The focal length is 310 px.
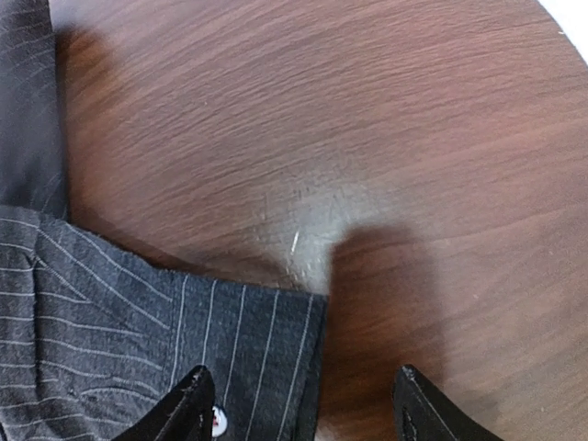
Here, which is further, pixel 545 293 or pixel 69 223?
pixel 69 223

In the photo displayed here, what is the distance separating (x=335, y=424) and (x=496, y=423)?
0.208ft

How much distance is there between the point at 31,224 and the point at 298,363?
14.7cm

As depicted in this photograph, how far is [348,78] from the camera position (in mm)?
117

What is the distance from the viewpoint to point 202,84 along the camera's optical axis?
0.423 feet

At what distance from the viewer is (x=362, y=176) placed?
109 mm

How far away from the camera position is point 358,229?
10.6 cm

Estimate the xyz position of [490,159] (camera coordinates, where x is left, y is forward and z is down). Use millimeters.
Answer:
(-73, 101, -22)

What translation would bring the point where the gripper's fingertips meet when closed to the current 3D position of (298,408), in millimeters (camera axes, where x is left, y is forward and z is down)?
(2, 5, 13)

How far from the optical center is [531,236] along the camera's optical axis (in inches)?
3.70

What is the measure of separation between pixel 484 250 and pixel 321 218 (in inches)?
2.39

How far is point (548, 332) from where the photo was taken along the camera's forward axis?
0.086m

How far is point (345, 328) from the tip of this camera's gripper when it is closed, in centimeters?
2.4

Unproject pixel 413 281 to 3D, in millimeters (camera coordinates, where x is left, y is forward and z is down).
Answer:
(-39, 100, 21)

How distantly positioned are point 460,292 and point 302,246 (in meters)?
0.059

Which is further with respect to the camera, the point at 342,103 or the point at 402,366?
the point at 342,103

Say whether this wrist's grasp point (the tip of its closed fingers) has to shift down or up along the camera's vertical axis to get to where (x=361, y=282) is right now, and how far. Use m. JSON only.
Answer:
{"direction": "up", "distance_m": 0.033}

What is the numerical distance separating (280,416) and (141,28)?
21.1cm

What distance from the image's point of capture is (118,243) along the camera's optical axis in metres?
0.124

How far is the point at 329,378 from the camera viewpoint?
99mm

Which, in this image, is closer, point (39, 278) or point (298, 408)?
point (298, 408)

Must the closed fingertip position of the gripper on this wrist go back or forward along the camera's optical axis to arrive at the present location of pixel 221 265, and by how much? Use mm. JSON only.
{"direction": "forward", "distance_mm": 21}

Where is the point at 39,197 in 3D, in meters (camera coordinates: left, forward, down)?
(0.137, 0.125, -0.011)

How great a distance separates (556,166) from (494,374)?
85mm

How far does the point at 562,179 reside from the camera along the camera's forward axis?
0.309 ft
